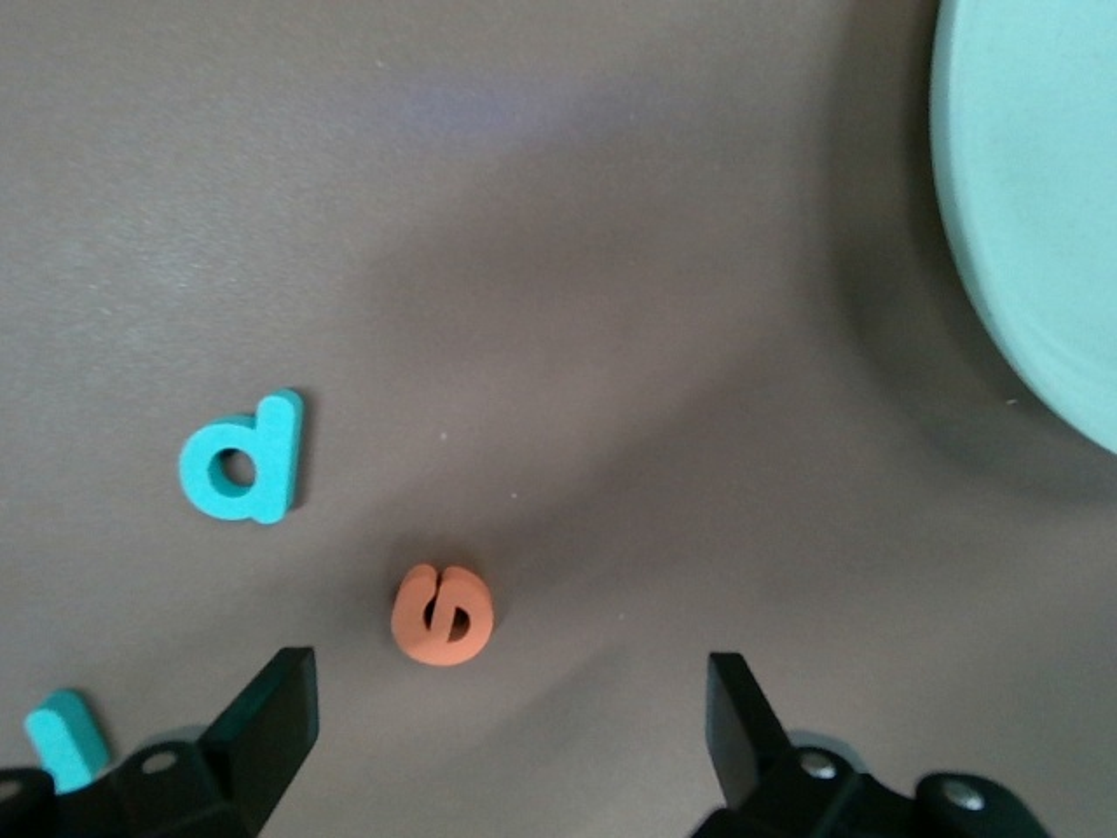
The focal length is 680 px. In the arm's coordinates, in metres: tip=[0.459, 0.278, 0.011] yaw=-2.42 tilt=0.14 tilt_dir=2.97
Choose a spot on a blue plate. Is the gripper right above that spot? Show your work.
Blue plate: pixel (1025, 70)
Spot straight below the gripper: (515, 627)
Offset right in the picture: about 0.120 m
Offset up in the picture: about 0.138 m
Picture right, in the arm's axes = (cos(yaw), sin(yaw)) = (cos(-2.42), sin(-2.42)) = (-0.751, -0.661)
Picture up, in the arm's axes = (-sin(yaw), cos(yaw)) = (0.661, -0.751)
Move = offset right * picture right + offset up * picture up = 0.120 * (-0.751, -0.661) + 0.138 * (0.661, -0.751) = (0.001, -0.183) m
Target = tip + move = (0.459, 0.278) + (0.001, -0.183) = (0.460, 0.095) m
Distance to move = sqrt(0.001^2 + (-0.183)^2) = 0.183 m
Lined up (within 0.02 m)? 0.183 >= 0.02, so no
